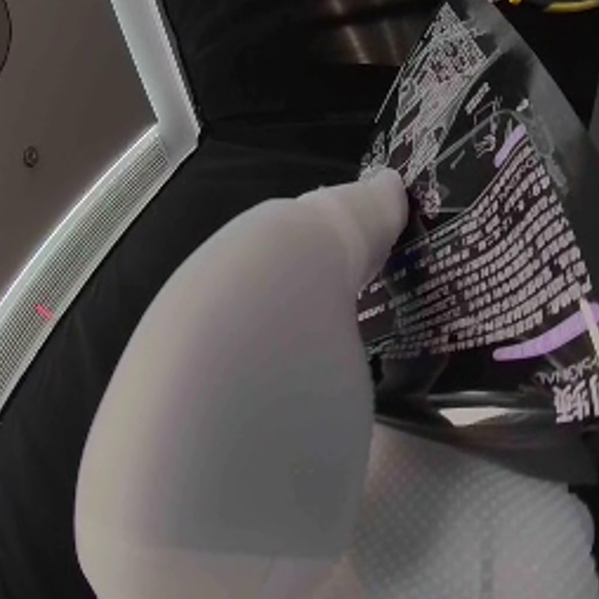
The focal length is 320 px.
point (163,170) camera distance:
143.5 cm
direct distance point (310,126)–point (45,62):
110.6 cm
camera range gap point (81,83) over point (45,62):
14.6 cm
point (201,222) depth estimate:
120.7 cm
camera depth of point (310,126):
131.9 cm
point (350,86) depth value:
116.1 cm
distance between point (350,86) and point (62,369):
138.5 cm
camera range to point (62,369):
94.8 cm
